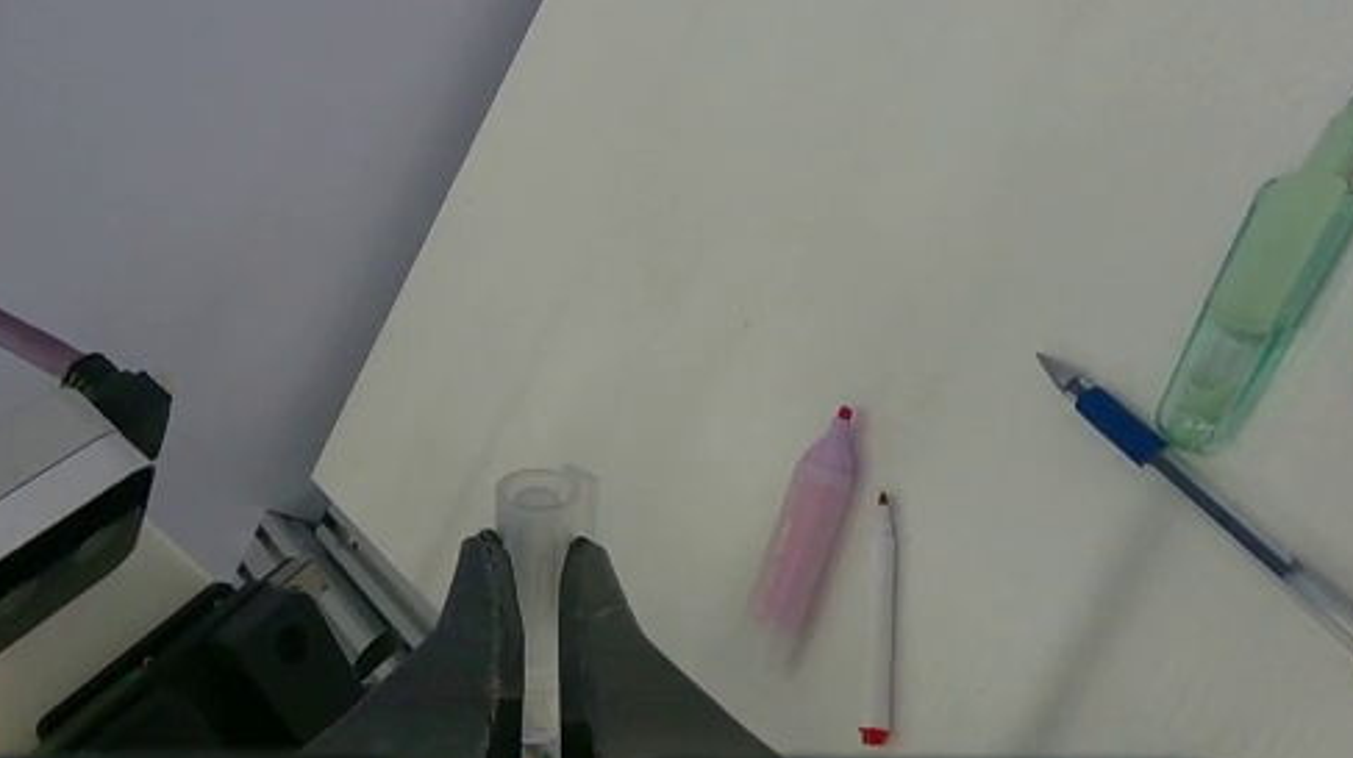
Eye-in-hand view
[request] Does the pale pink cap @ 807,528 measure less than 6 centimetres from side to side?
[reply] yes
[request] How long is the pale pink cap @ 807,528, as best you can tell? No need to be exact. Say it as you would aloud.
[reply] nine centimetres
[request] Which of the two, the pale pink cap @ 807,528 or the pale green cap @ 1265,292, is further from the camera?
[reply] the pale pink cap
[request] If I'm looking through this camera, how far away is the blue pen? No need to be exact. Say it as you would aloud.
[reply] thirty centimetres
